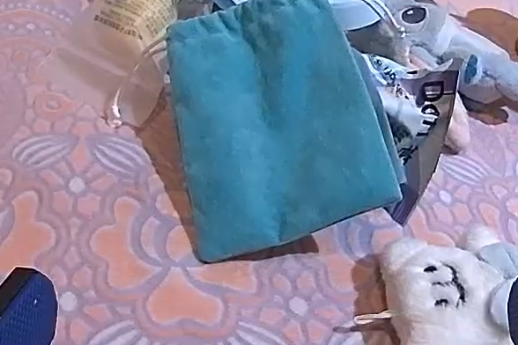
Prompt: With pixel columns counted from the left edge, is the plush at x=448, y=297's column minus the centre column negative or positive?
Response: positive

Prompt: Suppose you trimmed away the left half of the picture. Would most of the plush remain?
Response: yes

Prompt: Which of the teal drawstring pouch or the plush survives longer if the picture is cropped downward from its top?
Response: the plush

